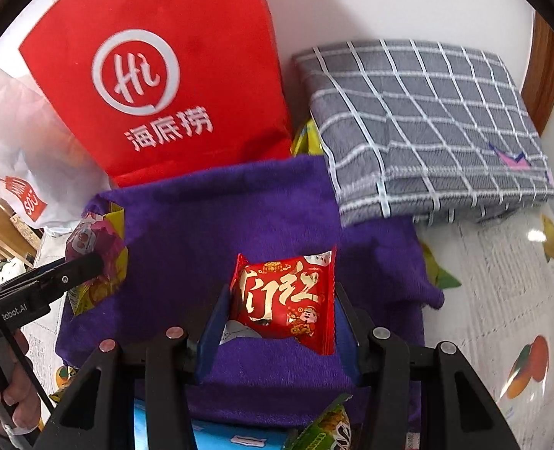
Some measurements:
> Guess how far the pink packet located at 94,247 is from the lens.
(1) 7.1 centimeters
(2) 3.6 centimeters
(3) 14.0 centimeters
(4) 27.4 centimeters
3
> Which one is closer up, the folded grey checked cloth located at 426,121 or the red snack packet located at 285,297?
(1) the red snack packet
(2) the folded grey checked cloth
1
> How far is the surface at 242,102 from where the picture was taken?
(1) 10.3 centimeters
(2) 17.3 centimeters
2
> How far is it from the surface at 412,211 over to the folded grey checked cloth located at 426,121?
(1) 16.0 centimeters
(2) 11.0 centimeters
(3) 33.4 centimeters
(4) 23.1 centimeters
2
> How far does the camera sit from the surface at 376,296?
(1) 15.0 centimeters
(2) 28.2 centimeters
1
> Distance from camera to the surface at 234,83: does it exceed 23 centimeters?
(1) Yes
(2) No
2
